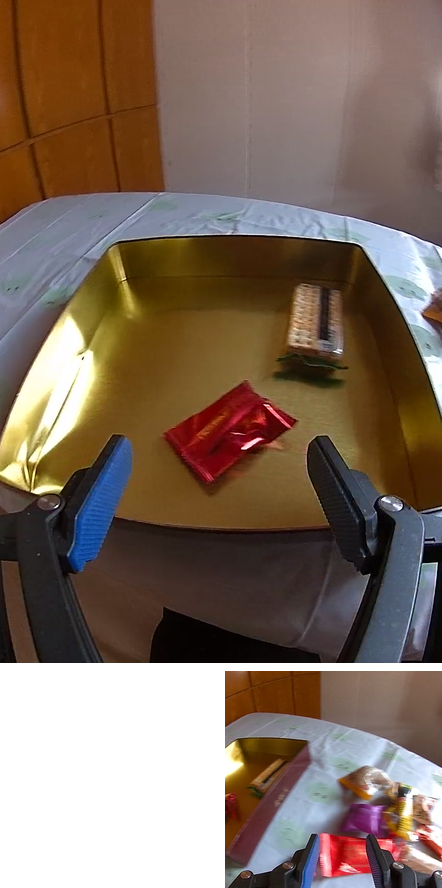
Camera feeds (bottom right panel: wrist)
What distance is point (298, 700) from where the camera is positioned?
1.152 meters

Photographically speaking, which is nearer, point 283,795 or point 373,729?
point 283,795

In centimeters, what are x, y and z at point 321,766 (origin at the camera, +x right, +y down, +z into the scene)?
(-2.6, -3.0, 32.3)

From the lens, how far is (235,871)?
15.5 centimetres

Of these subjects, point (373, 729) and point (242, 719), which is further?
point (373, 729)

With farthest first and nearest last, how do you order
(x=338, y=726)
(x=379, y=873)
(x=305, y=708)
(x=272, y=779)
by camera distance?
(x=305, y=708)
(x=338, y=726)
(x=272, y=779)
(x=379, y=873)

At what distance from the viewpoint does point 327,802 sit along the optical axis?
0.254 meters

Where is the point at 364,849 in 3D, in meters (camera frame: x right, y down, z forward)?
(0.041, 0.093, 0.176)

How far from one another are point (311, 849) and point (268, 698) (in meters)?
1.140

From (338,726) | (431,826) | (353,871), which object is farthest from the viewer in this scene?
(338,726)

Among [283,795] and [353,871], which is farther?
[283,795]

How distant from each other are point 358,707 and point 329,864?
1.370 metres

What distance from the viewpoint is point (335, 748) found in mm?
375

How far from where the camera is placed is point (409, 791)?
0.230 metres

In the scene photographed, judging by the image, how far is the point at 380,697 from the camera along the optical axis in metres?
1.071

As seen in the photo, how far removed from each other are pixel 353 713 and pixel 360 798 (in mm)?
1269

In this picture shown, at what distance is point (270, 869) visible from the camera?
0.166 m

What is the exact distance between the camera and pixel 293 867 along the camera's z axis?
6.8cm

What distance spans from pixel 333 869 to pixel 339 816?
92 millimetres

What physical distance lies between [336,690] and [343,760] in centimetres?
123.8

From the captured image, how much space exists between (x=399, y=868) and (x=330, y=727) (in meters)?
0.468

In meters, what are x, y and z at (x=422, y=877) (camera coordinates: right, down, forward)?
(0.049, 0.053, 0.056)

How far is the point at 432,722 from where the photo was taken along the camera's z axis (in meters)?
0.920
